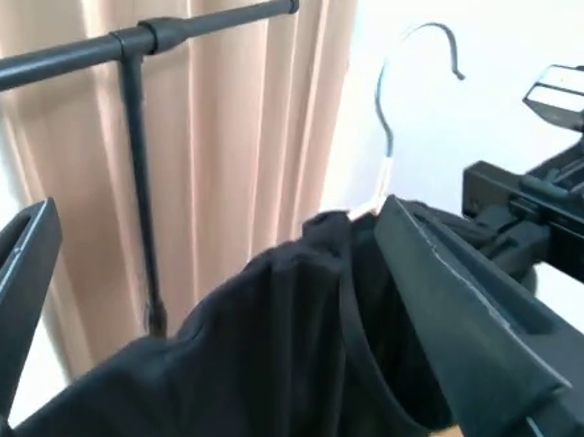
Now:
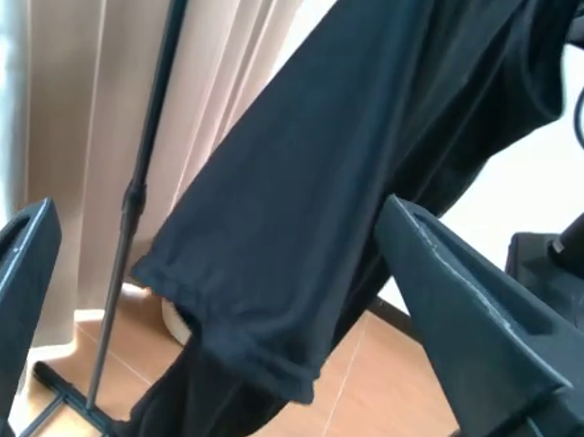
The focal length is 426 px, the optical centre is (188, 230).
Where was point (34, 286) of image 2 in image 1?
on the gripper
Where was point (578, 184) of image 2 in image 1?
out of view
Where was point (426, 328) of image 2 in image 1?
on the gripper
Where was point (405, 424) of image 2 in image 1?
out of view
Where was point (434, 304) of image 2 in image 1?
on the gripper
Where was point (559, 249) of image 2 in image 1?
out of view
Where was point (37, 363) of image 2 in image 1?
out of view
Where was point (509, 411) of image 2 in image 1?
on the gripper
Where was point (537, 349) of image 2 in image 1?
on the gripper
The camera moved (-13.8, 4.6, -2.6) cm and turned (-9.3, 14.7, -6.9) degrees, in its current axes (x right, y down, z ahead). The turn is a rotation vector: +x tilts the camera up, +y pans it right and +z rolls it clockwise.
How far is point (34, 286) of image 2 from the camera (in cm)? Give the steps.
In image 1: it moves with the camera, so can't triangulate
Estimated depth ~ 13.9 cm
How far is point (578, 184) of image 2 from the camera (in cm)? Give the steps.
In image 1: out of view, so can't triangulate
Estimated depth ~ 115.3 cm
